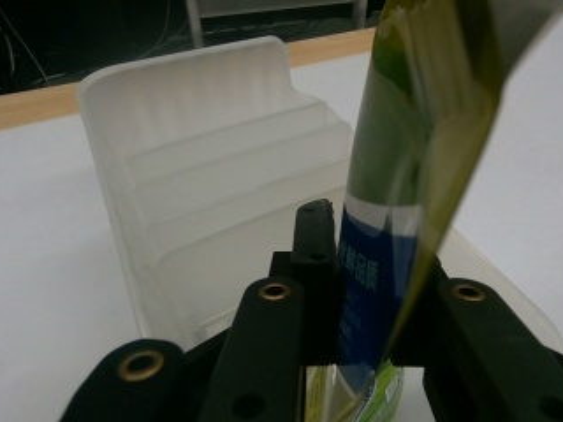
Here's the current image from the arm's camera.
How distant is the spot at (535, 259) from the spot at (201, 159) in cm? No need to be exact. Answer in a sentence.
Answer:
My estimate is 22 cm.
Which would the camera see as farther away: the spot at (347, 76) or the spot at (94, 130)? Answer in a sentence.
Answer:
The spot at (347, 76) is the farther one.
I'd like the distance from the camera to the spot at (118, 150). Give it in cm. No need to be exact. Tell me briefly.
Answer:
23 cm from the camera.
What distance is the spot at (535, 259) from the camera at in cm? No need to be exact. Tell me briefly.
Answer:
Approximately 23 cm.
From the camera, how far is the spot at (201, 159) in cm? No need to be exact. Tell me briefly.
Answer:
Depth: 22 cm.
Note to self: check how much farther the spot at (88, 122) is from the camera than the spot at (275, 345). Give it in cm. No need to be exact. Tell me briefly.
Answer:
Roughly 12 cm.
